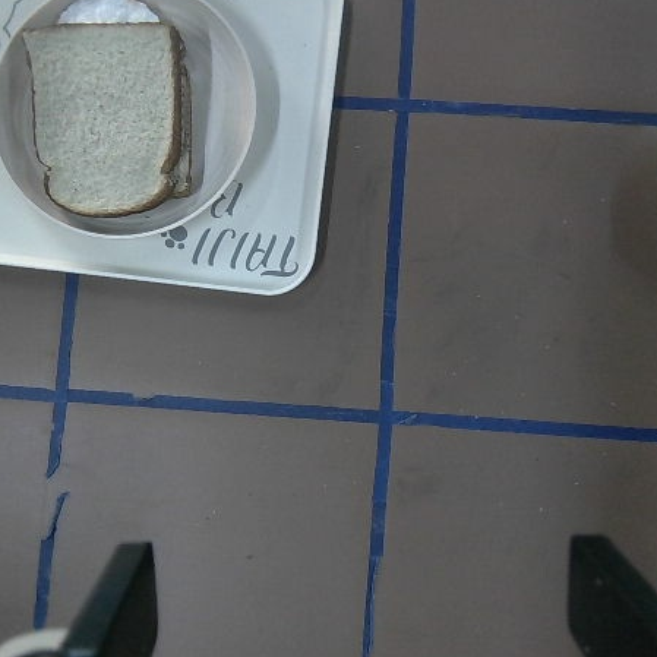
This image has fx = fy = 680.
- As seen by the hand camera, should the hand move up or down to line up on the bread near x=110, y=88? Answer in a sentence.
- Move up in the image.
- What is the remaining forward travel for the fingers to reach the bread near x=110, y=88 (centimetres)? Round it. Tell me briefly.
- Estimated 35 cm.
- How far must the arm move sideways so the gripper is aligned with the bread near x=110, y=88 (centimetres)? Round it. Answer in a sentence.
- That's 15 cm to the left.
